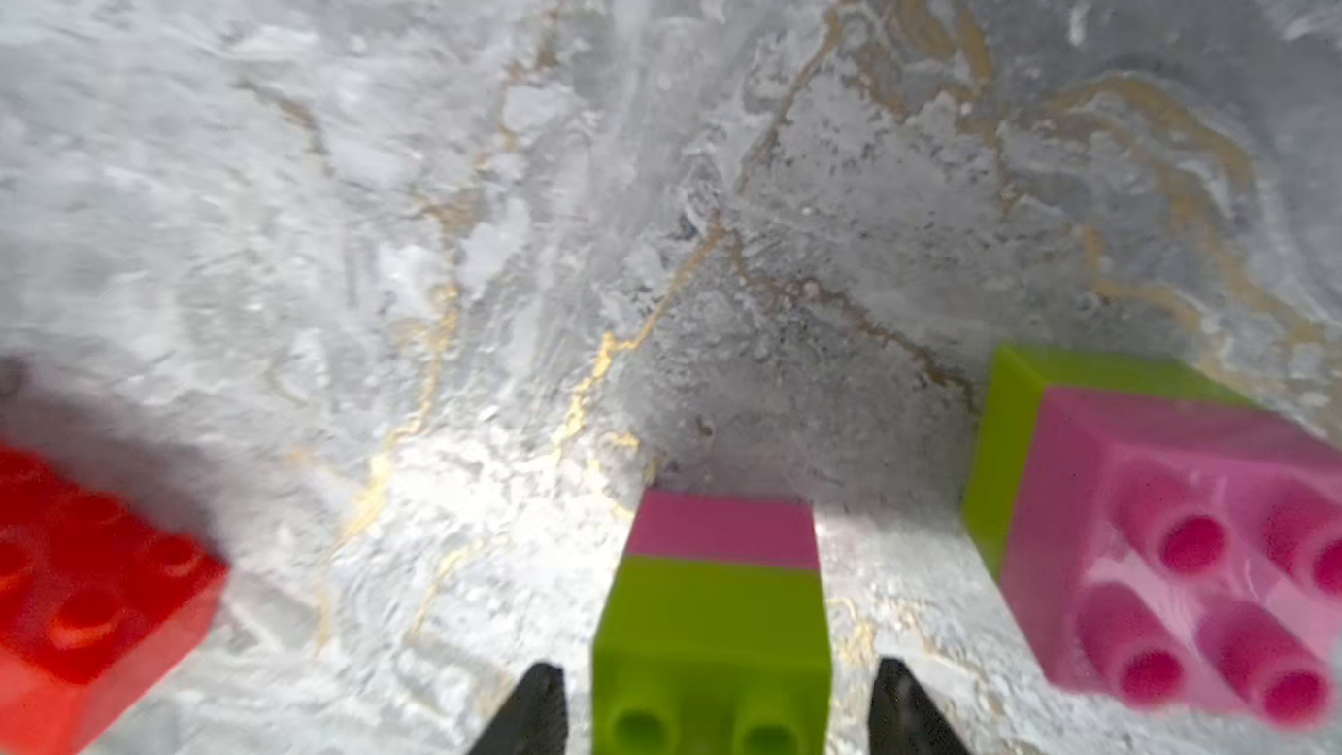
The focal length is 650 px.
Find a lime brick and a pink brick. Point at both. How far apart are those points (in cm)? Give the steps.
Lime brick: at (714, 660), depth ≈ 8.2 cm
Pink brick: at (1199, 550), depth ≈ 7.5 cm
Gap across the image ≈ 5.8 cm
Depth gap = 8.2 - 7.5 = 0.7 cm
Straight-line distance = √(gap across the image² + depth gap²) = √(5.8² + 0.7²) = 5.8 cm
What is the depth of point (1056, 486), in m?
0.086
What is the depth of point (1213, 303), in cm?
10.6
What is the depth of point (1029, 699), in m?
0.127
